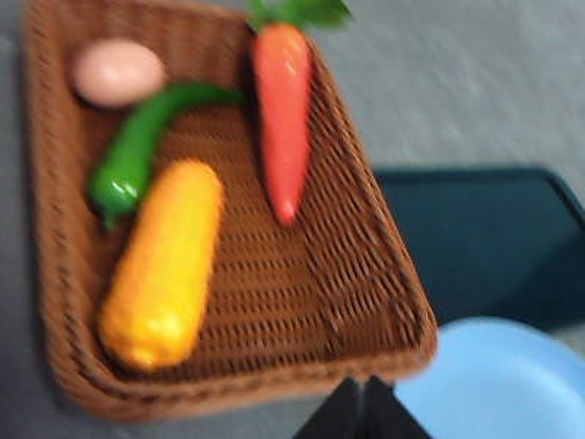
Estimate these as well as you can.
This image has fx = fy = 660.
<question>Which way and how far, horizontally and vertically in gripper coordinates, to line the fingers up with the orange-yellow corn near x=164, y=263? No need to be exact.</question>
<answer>0.10 m left, 0.06 m down</answer>
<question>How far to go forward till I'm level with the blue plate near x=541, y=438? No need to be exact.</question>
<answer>0.26 m</answer>
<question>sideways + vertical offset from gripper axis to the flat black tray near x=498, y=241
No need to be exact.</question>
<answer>0.11 m right, 0.12 m down</answer>
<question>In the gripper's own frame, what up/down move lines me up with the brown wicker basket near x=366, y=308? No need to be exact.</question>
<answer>0.11 m down</answer>
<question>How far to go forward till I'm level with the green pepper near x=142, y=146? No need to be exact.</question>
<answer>0.28 m</answer>
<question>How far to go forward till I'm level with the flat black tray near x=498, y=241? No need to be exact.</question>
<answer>0.40 m</answer>
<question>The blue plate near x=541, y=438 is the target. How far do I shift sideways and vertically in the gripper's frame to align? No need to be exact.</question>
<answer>0.12 m right, 0.21 m down</answer>
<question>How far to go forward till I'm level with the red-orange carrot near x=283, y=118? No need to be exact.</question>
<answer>0.34 m</answer>
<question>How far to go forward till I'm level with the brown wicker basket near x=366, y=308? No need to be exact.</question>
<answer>0.25 m</answer>
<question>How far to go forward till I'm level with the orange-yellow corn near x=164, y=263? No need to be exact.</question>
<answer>0.20 m</answer>
